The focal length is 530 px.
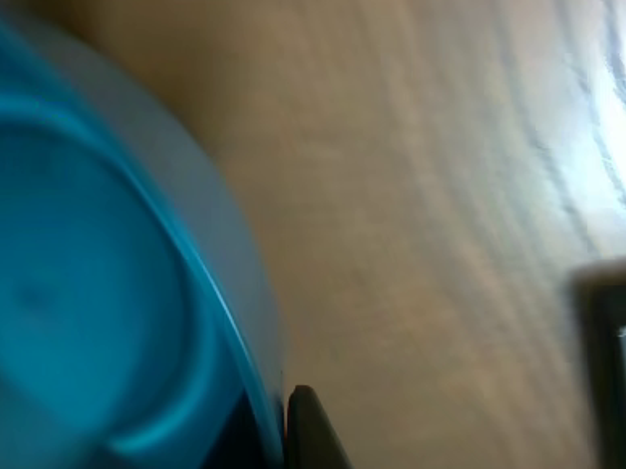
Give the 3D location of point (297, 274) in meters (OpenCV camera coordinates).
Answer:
(-0.006, 0.014, 0.180)

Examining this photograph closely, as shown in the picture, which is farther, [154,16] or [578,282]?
[578,282]

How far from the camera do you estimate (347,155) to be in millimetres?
160

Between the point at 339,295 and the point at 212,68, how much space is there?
85mm

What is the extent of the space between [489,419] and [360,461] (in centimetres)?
5.5

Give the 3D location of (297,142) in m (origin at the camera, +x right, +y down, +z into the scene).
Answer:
(-0.005, -0.028, 0.160)

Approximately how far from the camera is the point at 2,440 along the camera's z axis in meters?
0.151

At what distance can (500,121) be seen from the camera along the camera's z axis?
0.150m

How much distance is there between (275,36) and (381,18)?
3.0 cm

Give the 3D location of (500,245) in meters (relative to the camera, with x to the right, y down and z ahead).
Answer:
(0.058, 0.004, 0.167)

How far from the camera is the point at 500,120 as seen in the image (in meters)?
0.150

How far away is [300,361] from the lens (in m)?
0.196

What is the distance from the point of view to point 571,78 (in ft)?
0.471

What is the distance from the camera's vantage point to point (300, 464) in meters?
0.068

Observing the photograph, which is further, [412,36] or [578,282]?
[578,282]

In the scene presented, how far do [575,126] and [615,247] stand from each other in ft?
0.133

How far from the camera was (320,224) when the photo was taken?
0.561ft

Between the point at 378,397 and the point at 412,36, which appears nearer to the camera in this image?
the point at 412,36

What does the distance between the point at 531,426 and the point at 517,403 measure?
0.039 feet

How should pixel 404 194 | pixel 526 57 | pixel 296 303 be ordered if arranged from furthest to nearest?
pixel 296 303, pixel 404 194, pixel 526 57

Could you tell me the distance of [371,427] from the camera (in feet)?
0.676

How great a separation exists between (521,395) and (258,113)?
0.440 ft

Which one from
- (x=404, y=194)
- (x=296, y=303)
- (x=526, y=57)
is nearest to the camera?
(x=526, y=57)
